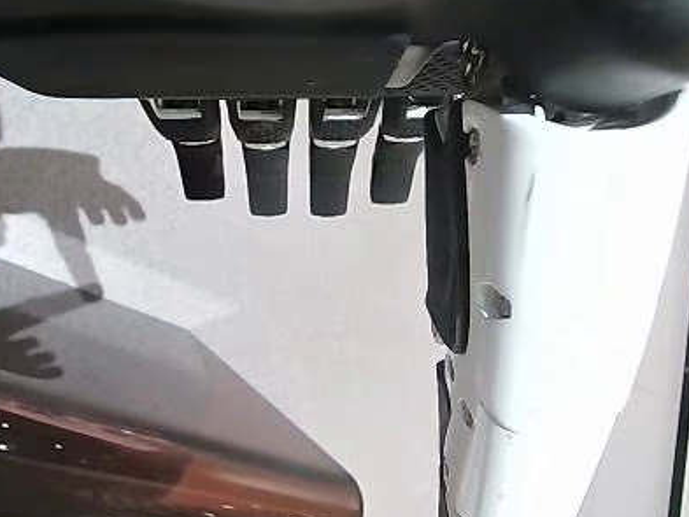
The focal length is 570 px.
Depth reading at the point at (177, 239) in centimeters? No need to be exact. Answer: 61 centimetres
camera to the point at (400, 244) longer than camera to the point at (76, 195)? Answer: yes
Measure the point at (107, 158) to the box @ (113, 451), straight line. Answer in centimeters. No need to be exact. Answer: 38 centimetres
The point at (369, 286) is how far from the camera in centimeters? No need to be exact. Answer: 76 centimetres
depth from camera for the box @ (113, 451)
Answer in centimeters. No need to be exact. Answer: 26 centimetres
